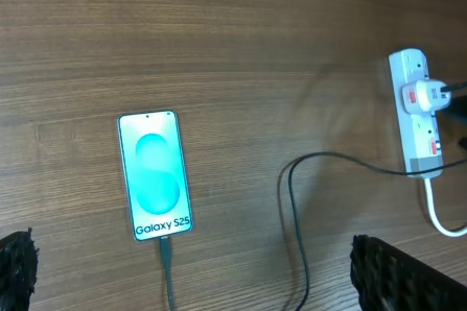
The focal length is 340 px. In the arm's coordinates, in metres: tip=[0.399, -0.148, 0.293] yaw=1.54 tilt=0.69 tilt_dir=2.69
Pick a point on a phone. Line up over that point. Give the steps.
Phone: at (152, 151)
Going straight down, the gripper lands at: (111, 202)
Error right in the picture ≈ 0.042 m
Error up in the picture ≈ 0.058 m
Picture right, in the arm's axes = (cos(yaw), sin(yaw)) = (cos(1.54), sin(1.54)) = (0.031, 1.000)
Picture up, in the arm's axes = (-sin(yaw), cos(yaw)) = (-1.000, 0.031)
Move = error right · picture right + error up · picture up = 0.042 · (0.031, 1.000) + 0.058 · (-1.000, 0.031) = (-0.057, 0.044) m
Goal = tip + move = (0.399, -0.148) + (-0.057, 0.044) = (0.342, -0.104) m
Distance to move = √((-0.057)² + 0.044²) = 0.072 m
Already lined up (within 0.02 m)? 0.072 ≥ 0.02, so no
